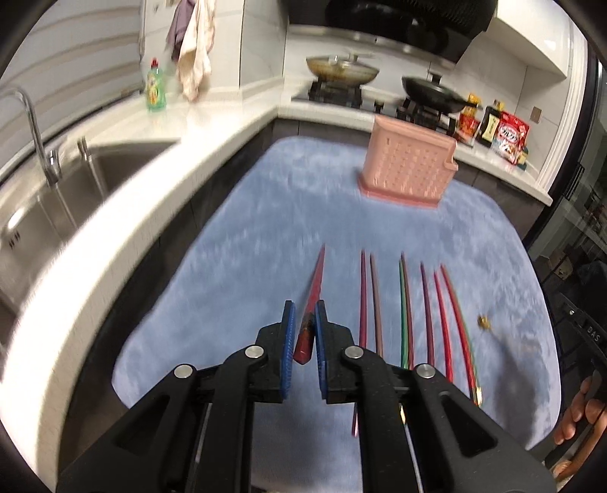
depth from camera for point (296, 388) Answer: 19.7 centimetres
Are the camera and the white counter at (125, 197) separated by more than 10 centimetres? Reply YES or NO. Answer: YES
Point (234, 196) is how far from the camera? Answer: 39.1 centimetres
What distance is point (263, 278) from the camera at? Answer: 28.2 centimetres
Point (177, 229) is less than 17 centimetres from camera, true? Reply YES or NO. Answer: NO
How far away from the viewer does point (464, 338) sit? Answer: 24.0 centimetres
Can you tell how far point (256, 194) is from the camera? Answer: 39.9 centimetres
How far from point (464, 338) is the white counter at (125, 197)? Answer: 52.7 centimetres
